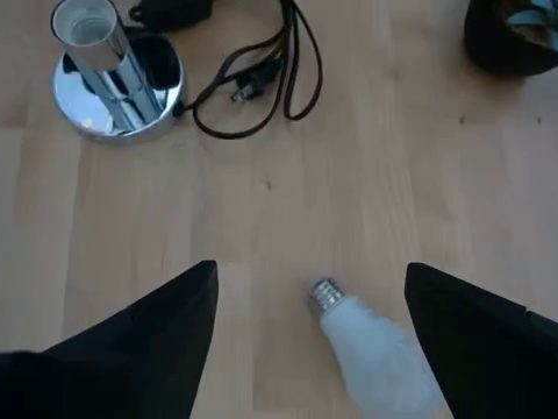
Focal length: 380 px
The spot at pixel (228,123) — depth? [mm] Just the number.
298
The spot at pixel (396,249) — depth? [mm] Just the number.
284
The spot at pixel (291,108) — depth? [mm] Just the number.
306
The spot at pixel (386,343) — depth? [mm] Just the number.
221
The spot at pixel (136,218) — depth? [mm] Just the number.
274
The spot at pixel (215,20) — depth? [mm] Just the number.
321
